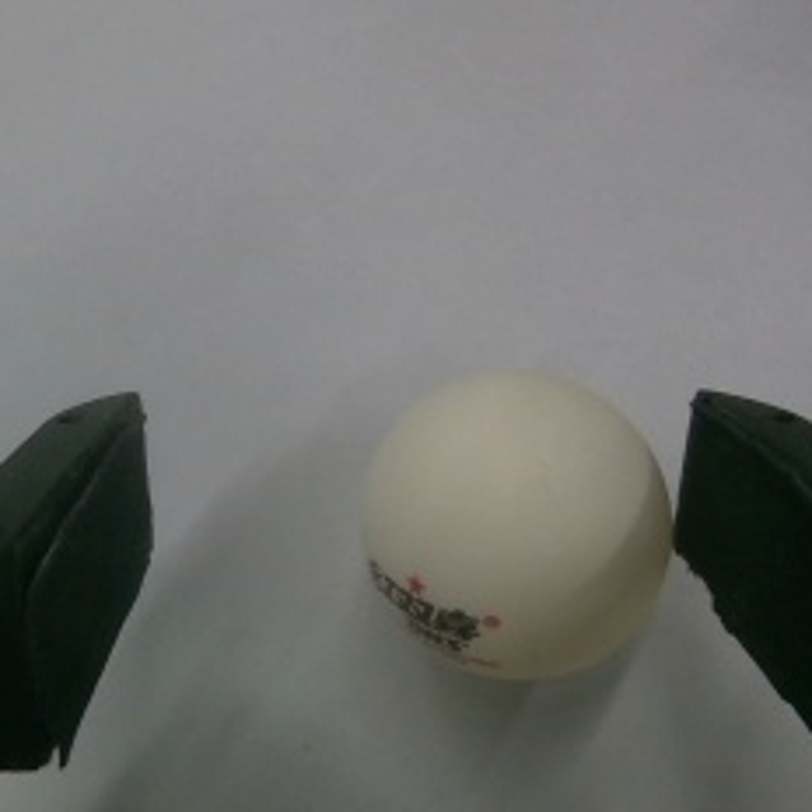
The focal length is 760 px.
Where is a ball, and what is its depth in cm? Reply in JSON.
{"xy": [516, 526], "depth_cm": 8.4}
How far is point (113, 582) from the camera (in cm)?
8.2
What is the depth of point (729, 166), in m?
0.173
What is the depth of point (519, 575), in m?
0.084
